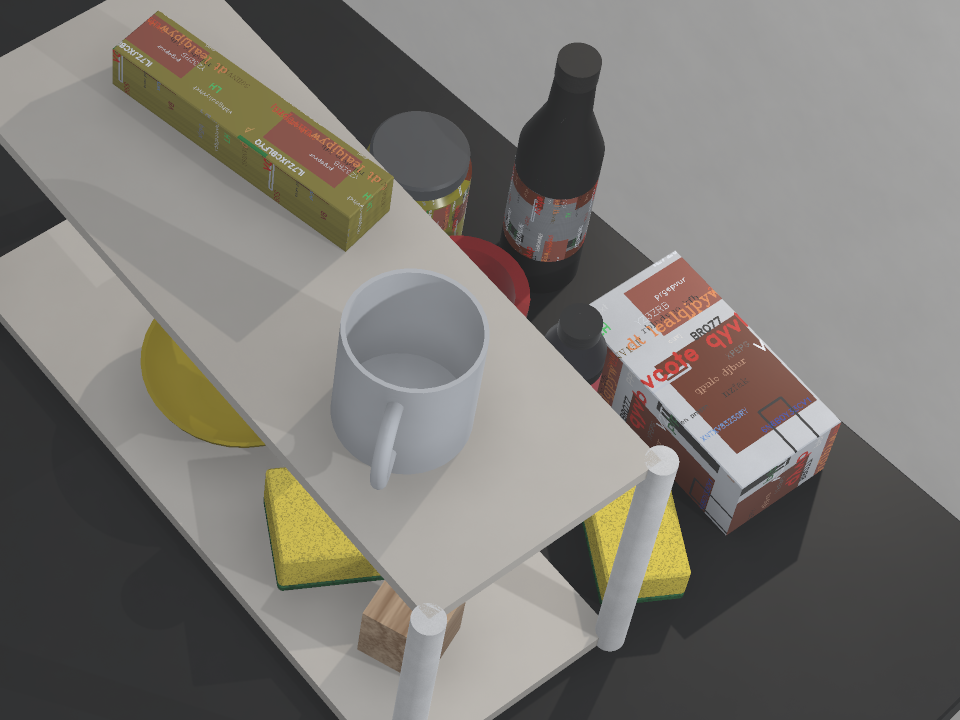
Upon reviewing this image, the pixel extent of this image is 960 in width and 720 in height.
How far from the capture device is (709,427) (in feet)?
6.631

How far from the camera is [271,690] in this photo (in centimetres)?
194.9

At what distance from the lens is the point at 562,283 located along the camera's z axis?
7.036 feet

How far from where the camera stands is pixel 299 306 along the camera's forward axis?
1.840m

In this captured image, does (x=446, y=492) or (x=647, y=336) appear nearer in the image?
(x=446, y=492)

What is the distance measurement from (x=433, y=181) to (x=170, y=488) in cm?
28.2

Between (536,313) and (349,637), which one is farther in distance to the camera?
(536,313)

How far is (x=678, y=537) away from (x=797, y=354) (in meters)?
0.596

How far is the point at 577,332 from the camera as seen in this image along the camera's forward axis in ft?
6.582

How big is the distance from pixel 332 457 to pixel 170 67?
11.26 inches

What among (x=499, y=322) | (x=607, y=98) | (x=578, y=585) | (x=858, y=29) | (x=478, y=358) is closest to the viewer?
(x=478, y=358)

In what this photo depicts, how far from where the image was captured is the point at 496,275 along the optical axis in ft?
6.929

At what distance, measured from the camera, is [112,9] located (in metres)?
1.954

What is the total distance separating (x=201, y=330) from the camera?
1.823 metres

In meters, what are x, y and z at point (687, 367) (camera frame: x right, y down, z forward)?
(0.143, 0.005, 2.046)

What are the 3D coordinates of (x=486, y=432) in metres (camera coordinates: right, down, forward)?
(0.004, 0.044, 1.804)

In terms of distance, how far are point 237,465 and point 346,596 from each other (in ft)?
0.407
